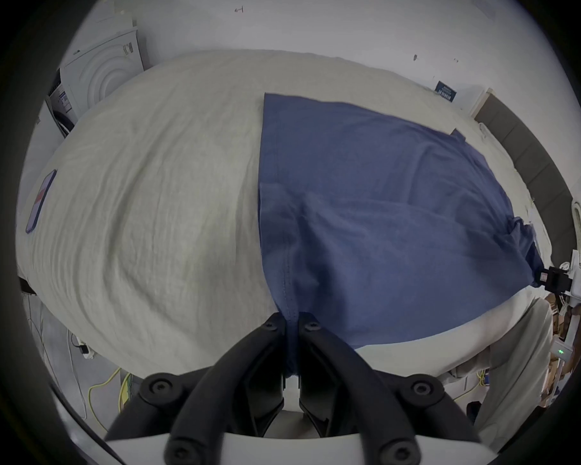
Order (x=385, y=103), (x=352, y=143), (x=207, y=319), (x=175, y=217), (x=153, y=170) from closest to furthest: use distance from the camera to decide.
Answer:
1. (x=207, y=319)
2. (x=175, y=217)
3. (x=153, y=170)
4. (x=352, y=143)
5. (x=385, y=103)

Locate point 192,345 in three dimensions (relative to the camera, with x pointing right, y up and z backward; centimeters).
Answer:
(-7.4, -8.5, -10.7)

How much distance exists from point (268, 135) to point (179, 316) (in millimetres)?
217

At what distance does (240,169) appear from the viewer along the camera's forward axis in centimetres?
17.8

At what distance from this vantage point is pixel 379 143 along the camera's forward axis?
21.2cm

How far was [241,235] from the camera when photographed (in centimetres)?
14.7

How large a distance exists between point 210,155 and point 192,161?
0.075 feet

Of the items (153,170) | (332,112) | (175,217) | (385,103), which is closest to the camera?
(175,217)

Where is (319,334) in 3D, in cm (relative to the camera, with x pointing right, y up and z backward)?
(1.4, -4.9, -7.8)

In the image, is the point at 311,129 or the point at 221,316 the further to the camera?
the point at 311,129

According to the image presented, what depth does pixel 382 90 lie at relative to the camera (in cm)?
37.5

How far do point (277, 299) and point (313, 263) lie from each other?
3.8 cm

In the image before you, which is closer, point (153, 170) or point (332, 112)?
point (153, 170)

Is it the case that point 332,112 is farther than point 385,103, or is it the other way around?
point 385,103

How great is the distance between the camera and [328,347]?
0.068m

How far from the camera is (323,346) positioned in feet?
0.226

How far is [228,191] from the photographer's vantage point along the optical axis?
165 millimetres

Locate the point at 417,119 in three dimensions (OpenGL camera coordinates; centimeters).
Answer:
(30.6, 27.6, -31.4)

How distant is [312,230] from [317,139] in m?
0.125

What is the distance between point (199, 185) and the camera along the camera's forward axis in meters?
0.165

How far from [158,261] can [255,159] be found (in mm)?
142

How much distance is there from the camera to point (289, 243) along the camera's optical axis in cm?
13.5

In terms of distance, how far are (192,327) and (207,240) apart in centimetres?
7.1
